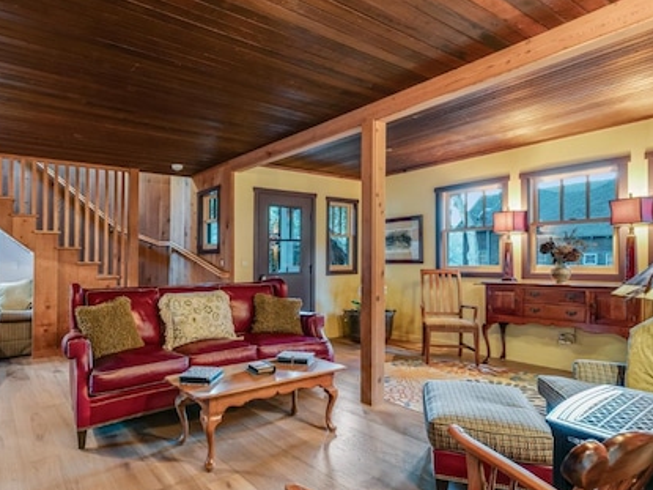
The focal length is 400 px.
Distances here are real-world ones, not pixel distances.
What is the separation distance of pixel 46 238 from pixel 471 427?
491 cm

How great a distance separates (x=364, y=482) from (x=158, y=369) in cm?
152

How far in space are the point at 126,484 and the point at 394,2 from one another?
2.95m

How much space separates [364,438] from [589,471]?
7.38 feet

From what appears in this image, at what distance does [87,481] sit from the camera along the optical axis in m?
1.91

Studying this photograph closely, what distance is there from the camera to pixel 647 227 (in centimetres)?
454

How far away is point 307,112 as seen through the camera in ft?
12.6

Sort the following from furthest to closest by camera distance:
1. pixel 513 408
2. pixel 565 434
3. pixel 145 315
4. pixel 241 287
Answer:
1. pixel 241 287
2. pixel 145 315
3. pixel 513 408
4. pixel 565 434

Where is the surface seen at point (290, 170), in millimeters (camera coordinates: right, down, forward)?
(-593, -1077, 5970)

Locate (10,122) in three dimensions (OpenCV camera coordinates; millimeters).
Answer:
(-3083, -1203, 3477)

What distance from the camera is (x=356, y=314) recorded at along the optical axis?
5.97 meters

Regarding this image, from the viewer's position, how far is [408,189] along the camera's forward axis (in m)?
6.39

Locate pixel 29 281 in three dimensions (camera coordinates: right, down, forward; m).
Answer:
(-3.95, 0.47, 4.65)

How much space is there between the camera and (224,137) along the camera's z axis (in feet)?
14.5

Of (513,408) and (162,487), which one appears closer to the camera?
(162,487)

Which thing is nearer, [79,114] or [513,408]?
[513,408]

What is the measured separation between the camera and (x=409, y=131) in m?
4.53

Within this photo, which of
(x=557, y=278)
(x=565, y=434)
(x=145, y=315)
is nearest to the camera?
(x=565, y=434)

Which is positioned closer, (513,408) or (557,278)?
(513,408)

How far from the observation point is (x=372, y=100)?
3.60m

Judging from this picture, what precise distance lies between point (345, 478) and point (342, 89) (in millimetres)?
2784

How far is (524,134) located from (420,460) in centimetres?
378

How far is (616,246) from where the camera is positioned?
4740mm
